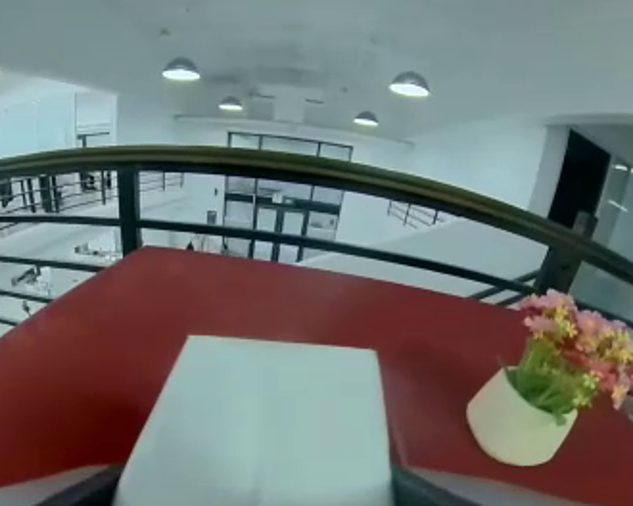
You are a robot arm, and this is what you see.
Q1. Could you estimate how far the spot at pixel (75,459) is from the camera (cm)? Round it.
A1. Approximately 15 centimetres.

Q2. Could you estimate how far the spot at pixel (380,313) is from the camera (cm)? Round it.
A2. Approximately 59 centimetres.

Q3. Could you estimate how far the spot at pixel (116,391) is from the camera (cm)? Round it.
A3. Approximately 25 centimetres.

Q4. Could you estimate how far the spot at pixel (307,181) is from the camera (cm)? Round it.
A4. Approximately 82 centimetres.

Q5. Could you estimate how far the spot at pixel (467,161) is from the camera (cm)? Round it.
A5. Approximately 479 centimetres.

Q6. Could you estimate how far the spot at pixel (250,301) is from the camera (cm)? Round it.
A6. Approximately 53 centimetres.

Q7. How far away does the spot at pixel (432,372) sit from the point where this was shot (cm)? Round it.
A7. Approximately 42 centimetres.

